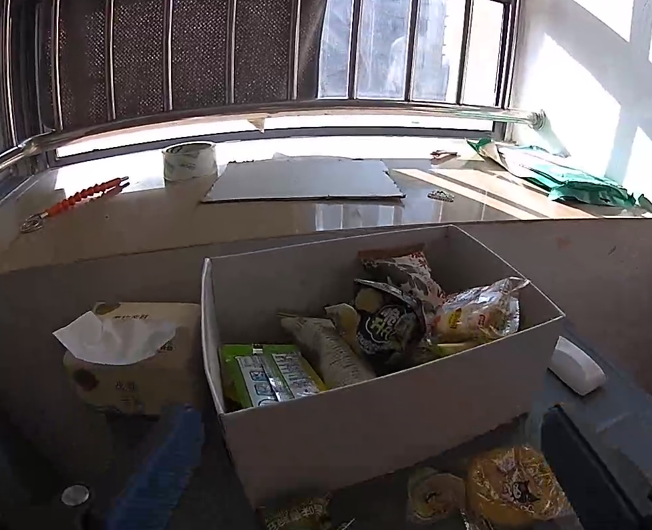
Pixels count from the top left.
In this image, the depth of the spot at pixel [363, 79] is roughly 0.81 meters.
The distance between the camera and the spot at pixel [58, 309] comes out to 0.41 meters.
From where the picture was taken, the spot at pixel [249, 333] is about 0.44 meters away.
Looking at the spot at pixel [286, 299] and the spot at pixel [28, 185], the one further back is the spot at pixel [28, 185].
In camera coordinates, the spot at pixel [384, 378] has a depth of 0.25 meters.
